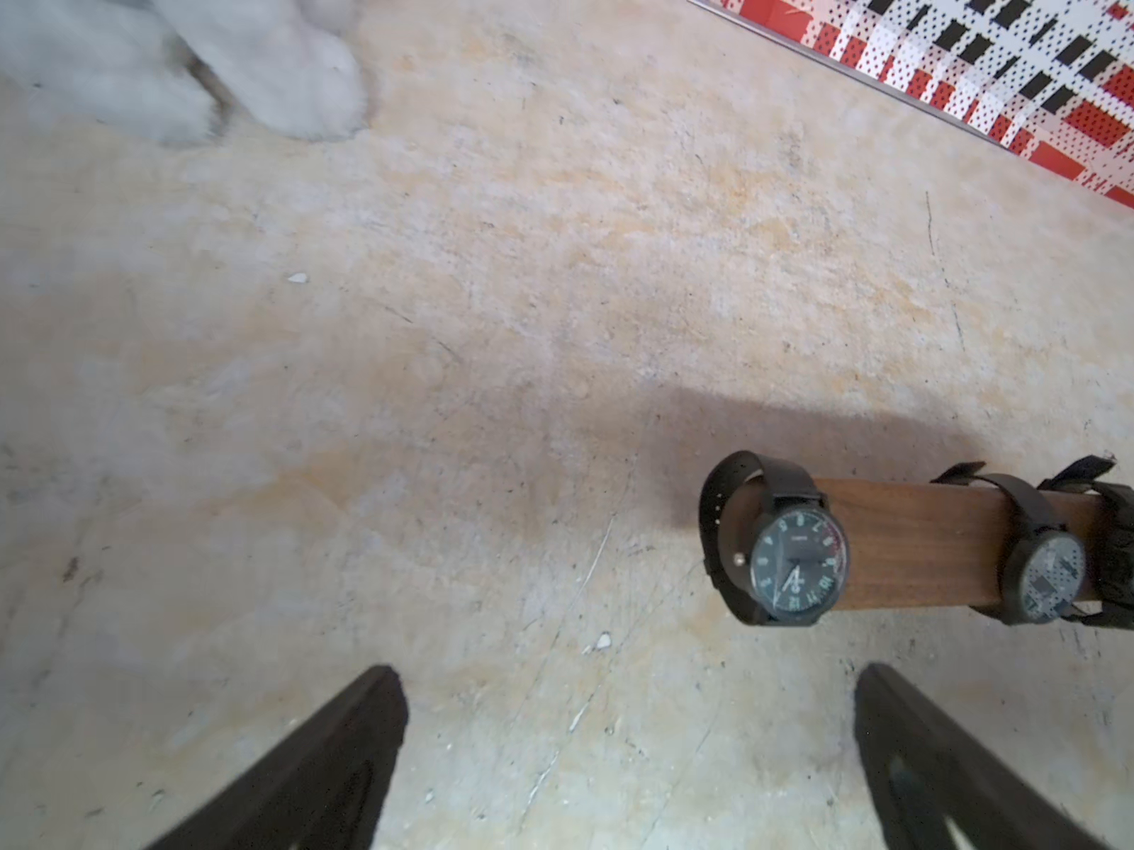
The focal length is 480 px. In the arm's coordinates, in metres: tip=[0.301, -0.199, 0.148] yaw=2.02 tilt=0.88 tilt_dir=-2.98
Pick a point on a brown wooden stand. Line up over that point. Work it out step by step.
Brown wooden stand: pixel (927, 535)
Where the gripper would land: (526, 646)
Gap right in the picture ~ 0.150 m
Gap up in the picture ~ 0.041 m
Picture right, in the arm's axes = (cos(yaw), sin(yaw)) = (cos(2.02), sin(2.02)) = (-0.434, 0.901)
Picture up, in the arm's axes = (-sin(yaw), cos(yaw)) = (-0.901, -0.434)
Move = gap right * picture right + gap up * picture up = 0.150 * (-0.434, 0.901) + 0.041 * (-0.901, -0.434) = (-0.102, 0.117) m
New position = tip + move = (0.301, -0.199) + (-0.102, 0.117) = (0.199, -0.082) m
Length of the move = sqrt((-0.102)**2 + 0.117**2) = 0.155 m
Lined up already (within 0.02 m)? 0.155 >= 0.02, so no
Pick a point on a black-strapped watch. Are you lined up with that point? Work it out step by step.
Black-strapped watch: pixel (781, 574)
Where the gripper would land: (526, 646)
Gap right in the picture ~ 0.076 m
Gap up in the picture ~ 0.026 m
Picture right, in the arm's axes = (cos(yaw), sin(yaw)) = (cos(2.02), sin(2.02)) = (-0.434, 0.901)
Picture up, in the arm's axes = (-sin(yaw), cos(yaw)) = (-0.901, -0.434)
Move = gap right * picture right + gap up * picture up = 0.076 * (-0.434, 0.901) + 0.026 * (-0.901, -0.434) = (-0.056, 0.057) m
New position = tip + move = (0.301, -0.199) + (-0.056, 0.057) = (0.245, -0.142) m
Length of the move = sqrt((-0.056)**2 + 0.057**2) = 0.080 m
Lined up (within 0.02 m)? 0.080 >= 0.02, so no
